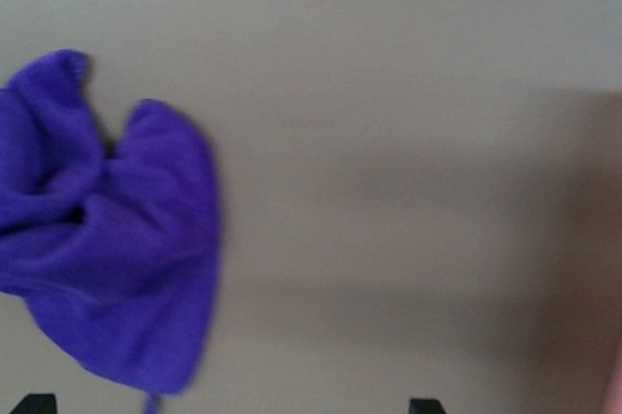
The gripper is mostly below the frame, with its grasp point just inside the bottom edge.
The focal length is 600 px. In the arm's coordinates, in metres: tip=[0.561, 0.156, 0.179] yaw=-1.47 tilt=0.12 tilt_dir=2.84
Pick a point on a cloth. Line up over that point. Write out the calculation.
Cloth: at (83, 230)
Where the gripper would land: (271, 221)
Error right in the image ≈ -0.088 m
Error up in the image ≈ 0.013 m
Image right, in the arm's axes = (cos(yaw), sin(yaw)) = (cos(-1.47), sin(-1.47)) = (0.101, -0.995)
Image up, in the arm's axes = (-sin(yaw), cos(yaw)) = (0.995, 0.101)
Move = error right * image right + error up * image up = -0.088 * (0.101, -0.995) + 0.013 * (0.995, 0.101) = (0.004, 0.089) m
Target = tip + move = (0.561, 0.156) + (0.004, 0.089) = (0.565, 0.245) m
Distance to move = sqrt(0.004^2 + 0.089^2) = 0.089 m
Lined up already (within 0.02 m)? 0.089 >= 0.02, so no
